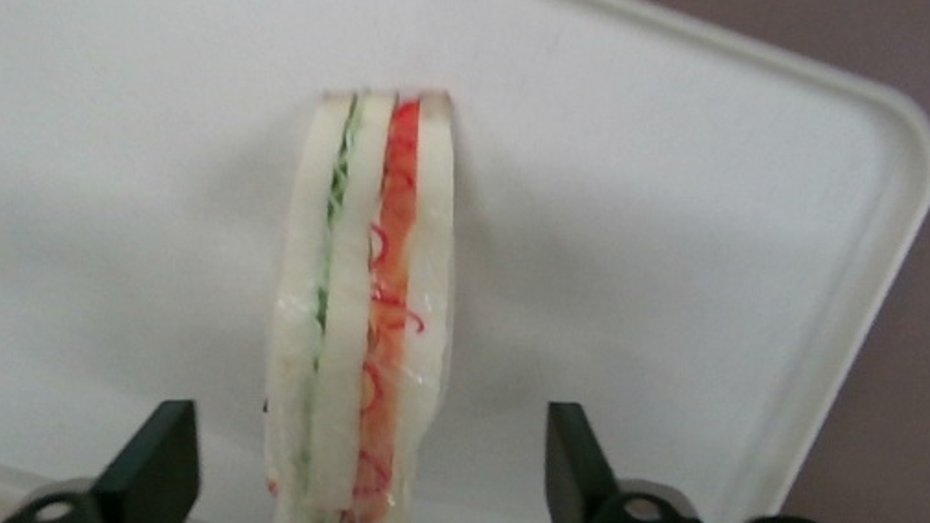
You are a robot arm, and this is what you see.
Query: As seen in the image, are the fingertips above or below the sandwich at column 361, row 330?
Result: In the image, the fingertips are below the sandwich at column 361, row 330.
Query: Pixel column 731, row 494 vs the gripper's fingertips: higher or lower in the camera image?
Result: In the camera image, pixel column 731, row 494 appears lower than the gripper's fingertips.
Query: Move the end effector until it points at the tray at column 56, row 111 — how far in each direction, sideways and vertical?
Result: 12.1 centimetres left and 6.6 centimetres up in the gripper's frame.
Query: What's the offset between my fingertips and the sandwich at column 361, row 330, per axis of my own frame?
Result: It's 0.7 centimetres left, 0.6 centimetres up and 4.3 centimetres forward.
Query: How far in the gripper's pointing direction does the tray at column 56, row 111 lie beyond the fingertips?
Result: Looks like 10.3 centimetres.
